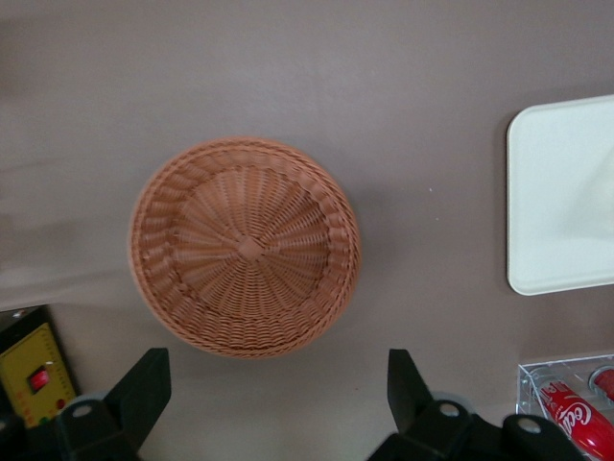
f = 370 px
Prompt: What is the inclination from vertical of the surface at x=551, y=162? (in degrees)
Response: 90

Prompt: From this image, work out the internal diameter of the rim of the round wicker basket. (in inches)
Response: 10.7

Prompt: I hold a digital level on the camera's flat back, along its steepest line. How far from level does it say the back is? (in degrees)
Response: 14

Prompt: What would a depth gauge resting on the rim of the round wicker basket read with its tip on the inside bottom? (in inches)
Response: 1.8

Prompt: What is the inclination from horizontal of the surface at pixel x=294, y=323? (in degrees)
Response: 58

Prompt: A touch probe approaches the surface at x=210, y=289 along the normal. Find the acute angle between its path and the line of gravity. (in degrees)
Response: 4

